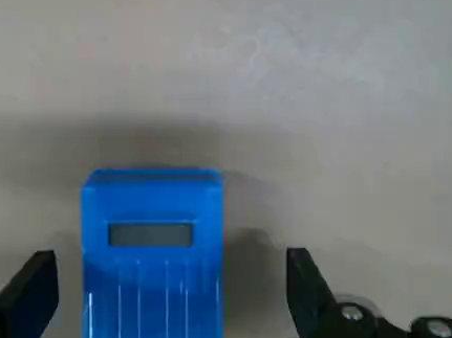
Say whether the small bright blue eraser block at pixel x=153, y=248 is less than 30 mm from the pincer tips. yes
